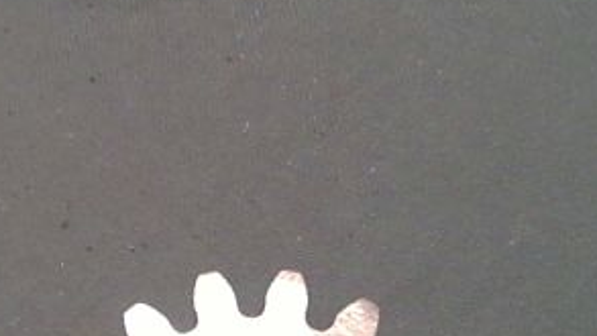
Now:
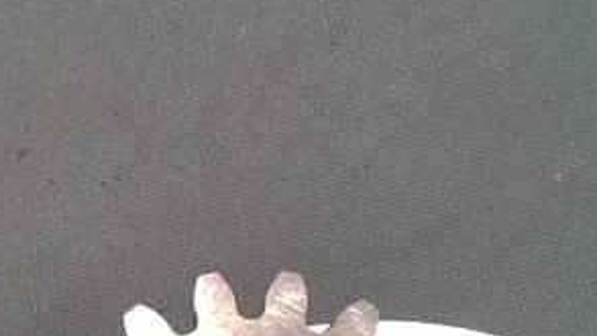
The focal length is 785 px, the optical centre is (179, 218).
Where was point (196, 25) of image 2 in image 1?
[208, 120]
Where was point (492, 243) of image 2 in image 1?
[458, 298]
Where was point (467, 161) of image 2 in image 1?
[435, 231]
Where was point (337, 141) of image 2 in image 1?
[326, 214]
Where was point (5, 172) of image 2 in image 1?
[50, 240]
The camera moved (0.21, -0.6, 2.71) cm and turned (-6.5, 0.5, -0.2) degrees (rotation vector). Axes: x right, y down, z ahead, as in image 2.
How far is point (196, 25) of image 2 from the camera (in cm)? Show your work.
Same point in image 1: (208, 120)
Lens distortion: small
With the camera's turn undone = (208, 120) rotated by (6.5, -0.5, 0.2) degrees = (202, 28)
Parallax in x = 202 - 196 = 6 px, too small to triangulate
Depth ≈ 14.1 cm
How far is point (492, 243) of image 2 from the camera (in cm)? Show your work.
Same point in image 1: (458, 298)
Lens distortion: small
With the camera's turn undone = (458, 298) rotated by (6.5, -0.5, 0.2) degrees = (449, 210)
Parallax in x = 449 - 492 = -43 px
Pixels from centre = 449 - 179 = 270 px
Depth = (focal length · move right - pixels from centre · move ahead) / parallax = (785 · 0.21 - 270 · 2.71) / (-43) = (164.85 - 731.7) / (-43) = -566.85 / (-43) = 13.2 cm
